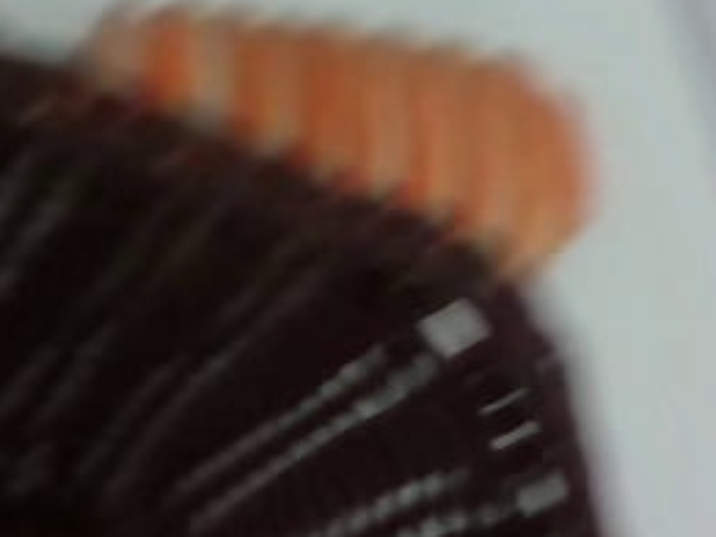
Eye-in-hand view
> Would the spot at pixel (x=78, y=15) be farther from the viewpoint than the spot at pixel (x=689, y=375)? (Y/N)
N
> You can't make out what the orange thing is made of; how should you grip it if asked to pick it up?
Gently, with light pressure.
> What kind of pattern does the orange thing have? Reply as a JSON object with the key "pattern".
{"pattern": "lighter and darker bands"}
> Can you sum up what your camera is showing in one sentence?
A blurry close-up shows a dark, rounded-edged object with pale marks, and an orange banded thing sticking out from behind or beside its upper edge, against a pale background.
> What's the camera's distance to the point at (x=362, y=125), in m? Tell me briefly.
I'd estimate 0.381 m.
> What's the depth of the spot at pixel (x=527, y=45) in this frame, in m? Tell me briefly.
I'd say 0.494 m.
